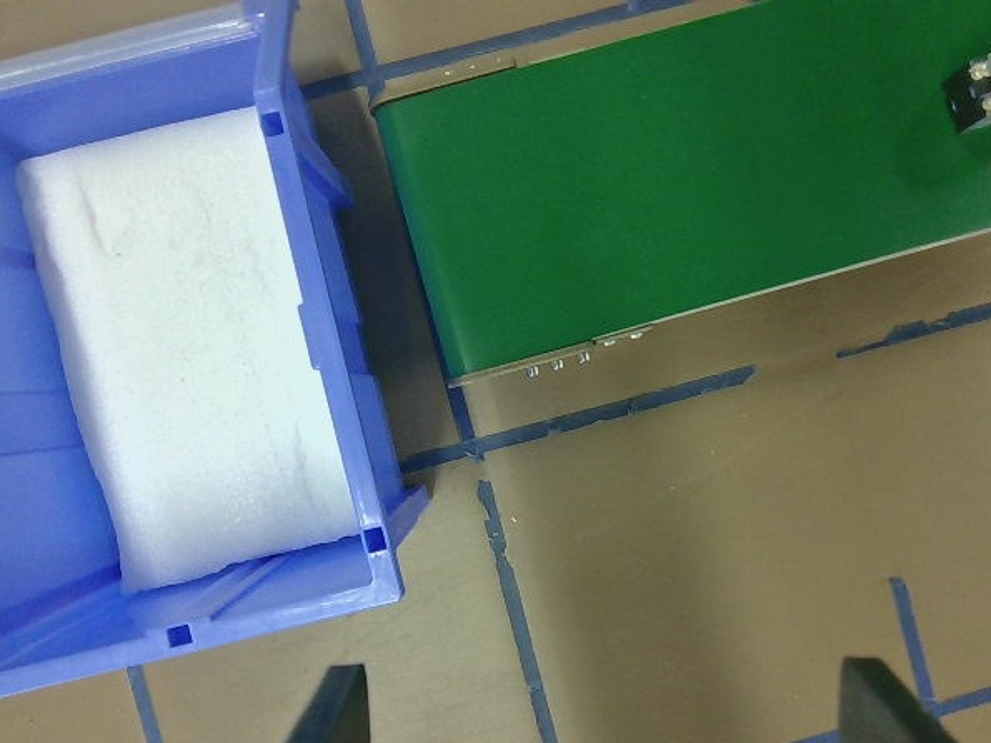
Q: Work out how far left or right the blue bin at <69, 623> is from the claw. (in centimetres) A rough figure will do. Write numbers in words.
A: Left by twenty-six centimetres
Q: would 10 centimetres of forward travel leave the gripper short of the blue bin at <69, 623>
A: Yes
